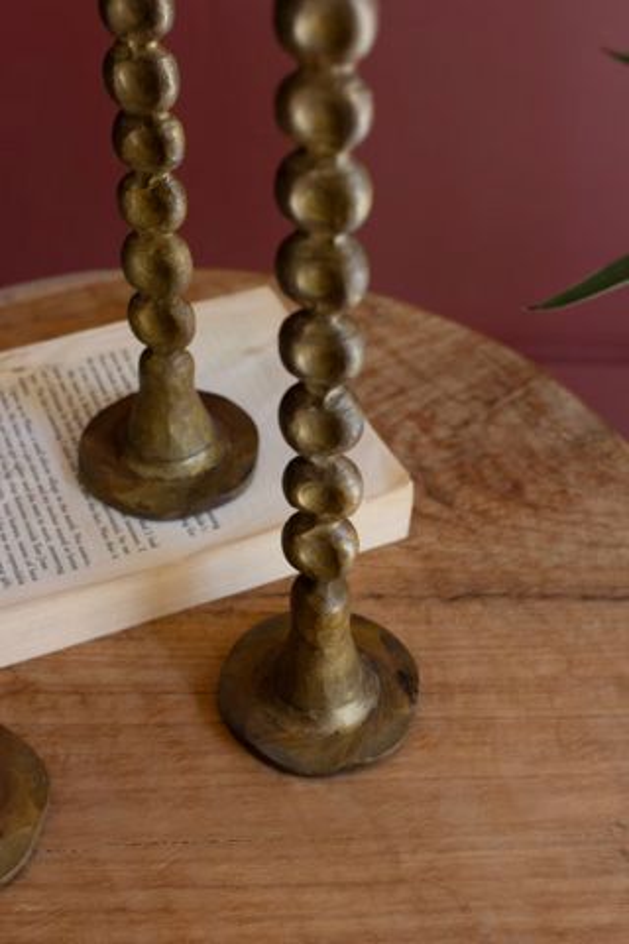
Estimate depth: the partial candle holder base at (305, 742).
A: 856mm
B: 1696mm
A
Could you estimate how far the brass bead at (325, 109) is from the camera?
A: 1387mm
B: 641mm
B
Find the distance between point (148, 455) and the camera.
A: 960mm
B: 509mm
A
depth check: point (569, 433) vs point (48, 726), which is farther
A: point (48, 726)
B: point (569, 433)
B
